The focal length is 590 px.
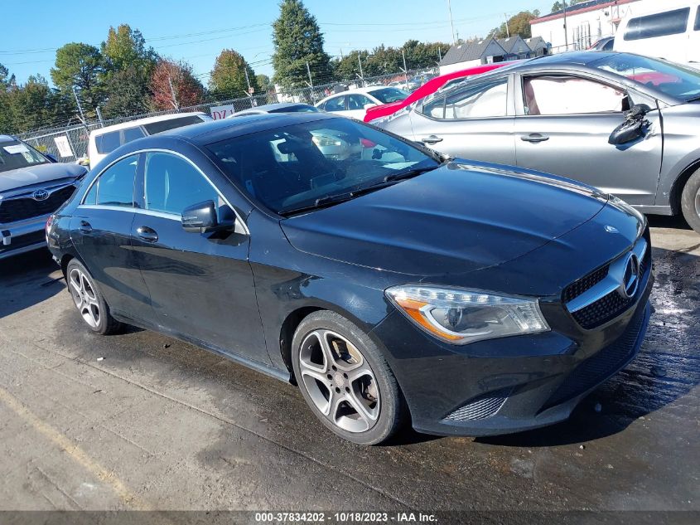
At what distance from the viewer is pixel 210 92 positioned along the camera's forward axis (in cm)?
7250

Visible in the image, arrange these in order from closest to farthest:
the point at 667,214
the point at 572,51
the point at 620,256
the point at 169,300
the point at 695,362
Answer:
1. the point at 620,256
2. the point at 695,362
3. the point at 169,300
4. the point at 667,214
5. the point at 572,51

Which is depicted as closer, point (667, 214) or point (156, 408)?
point (156, 408)

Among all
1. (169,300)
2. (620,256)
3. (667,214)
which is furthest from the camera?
(667,214)

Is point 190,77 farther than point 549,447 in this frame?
Yes

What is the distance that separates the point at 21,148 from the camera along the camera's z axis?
9.53 m

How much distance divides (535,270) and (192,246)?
204 cm

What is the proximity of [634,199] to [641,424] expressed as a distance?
2793mm

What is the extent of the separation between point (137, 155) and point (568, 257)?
3103 mm

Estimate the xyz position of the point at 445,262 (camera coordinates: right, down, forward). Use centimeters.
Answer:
(43, 0, 264)

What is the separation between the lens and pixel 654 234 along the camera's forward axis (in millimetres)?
5391

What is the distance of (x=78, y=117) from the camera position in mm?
62344

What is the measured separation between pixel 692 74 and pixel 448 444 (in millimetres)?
4669

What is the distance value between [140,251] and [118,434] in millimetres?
1205

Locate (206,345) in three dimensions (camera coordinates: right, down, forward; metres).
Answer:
(-0.94, 0.54, 3.87)

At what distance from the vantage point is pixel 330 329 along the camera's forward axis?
2875 millimetres

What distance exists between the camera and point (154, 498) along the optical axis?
9.78ft

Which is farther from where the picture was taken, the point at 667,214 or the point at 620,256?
the point at 667,214

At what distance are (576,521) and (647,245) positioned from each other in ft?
5.14

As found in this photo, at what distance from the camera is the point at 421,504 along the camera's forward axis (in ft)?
8.58

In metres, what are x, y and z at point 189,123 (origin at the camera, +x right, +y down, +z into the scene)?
(-3.28, -2.84, 12.06)

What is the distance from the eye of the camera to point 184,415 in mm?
3736

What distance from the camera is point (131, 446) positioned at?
3.48m
